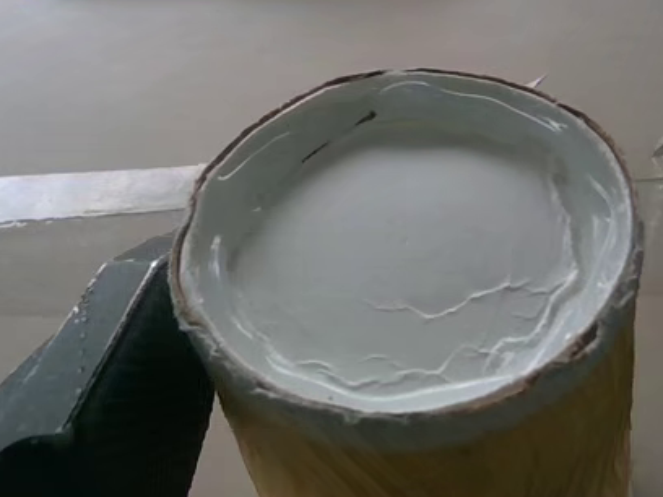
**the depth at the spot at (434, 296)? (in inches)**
About 2.8 inches.

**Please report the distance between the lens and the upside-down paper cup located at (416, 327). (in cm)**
6.8 centimeters.

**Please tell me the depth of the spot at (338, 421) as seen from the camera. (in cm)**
The camera is 6.2 centimeters from the spot at (338, 421).

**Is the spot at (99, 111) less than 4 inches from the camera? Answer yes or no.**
No

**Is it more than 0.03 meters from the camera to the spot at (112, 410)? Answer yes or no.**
Yes

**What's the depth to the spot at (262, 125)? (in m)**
It's roughly 0.084 meters from the lens.

